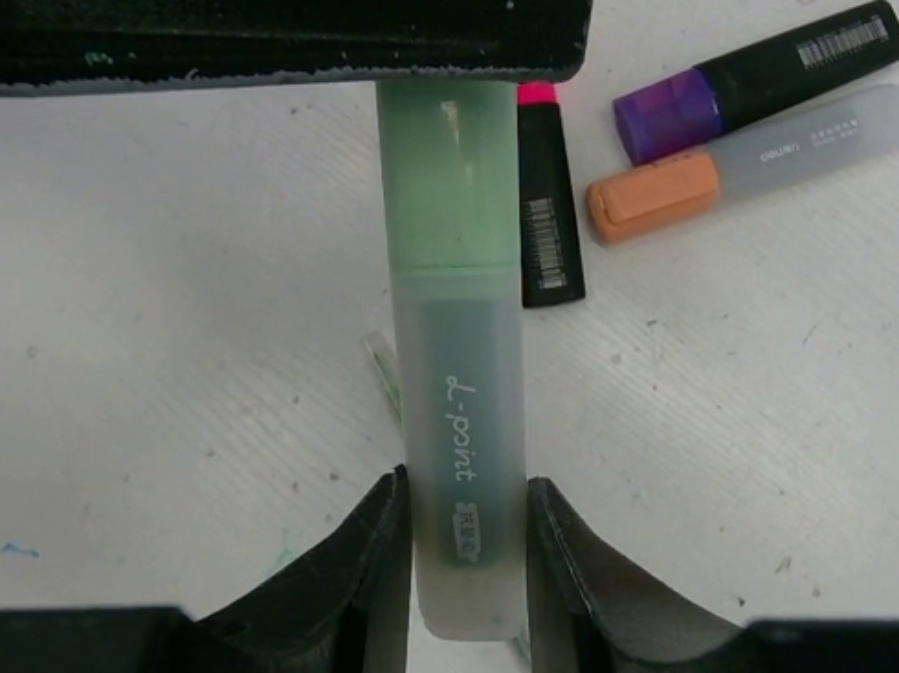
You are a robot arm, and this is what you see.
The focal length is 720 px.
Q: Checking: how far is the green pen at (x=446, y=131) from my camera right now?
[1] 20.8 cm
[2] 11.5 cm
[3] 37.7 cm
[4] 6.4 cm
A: 2
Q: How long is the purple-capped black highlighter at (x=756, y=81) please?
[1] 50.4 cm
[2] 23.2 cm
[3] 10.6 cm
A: 3
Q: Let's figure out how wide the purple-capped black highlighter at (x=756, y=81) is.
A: 2.6 cm
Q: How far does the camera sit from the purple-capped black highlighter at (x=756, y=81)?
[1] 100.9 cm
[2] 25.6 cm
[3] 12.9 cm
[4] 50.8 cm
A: 2
